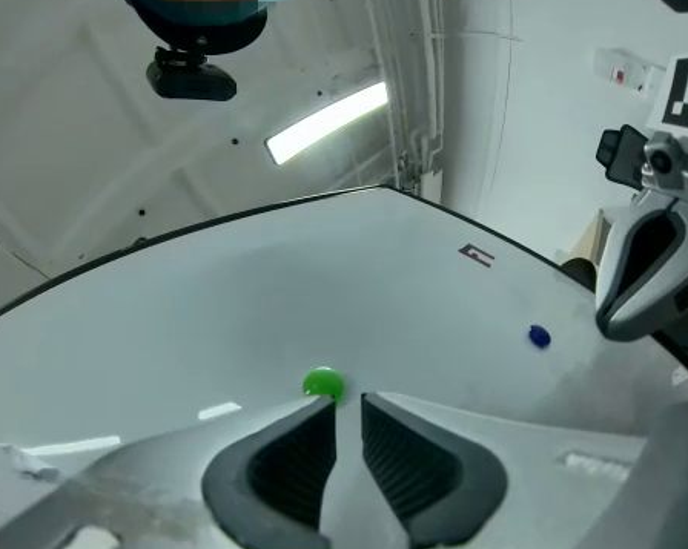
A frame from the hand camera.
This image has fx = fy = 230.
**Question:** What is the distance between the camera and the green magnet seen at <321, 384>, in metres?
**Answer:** I'd say 0.167 m.

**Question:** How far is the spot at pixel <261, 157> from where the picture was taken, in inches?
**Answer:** The spot at pixel <261, 157> sits about 86.3 in away.

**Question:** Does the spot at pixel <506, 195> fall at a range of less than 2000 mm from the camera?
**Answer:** No.

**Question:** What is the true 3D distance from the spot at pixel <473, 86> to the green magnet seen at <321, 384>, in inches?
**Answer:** It comes to 144.4 in.

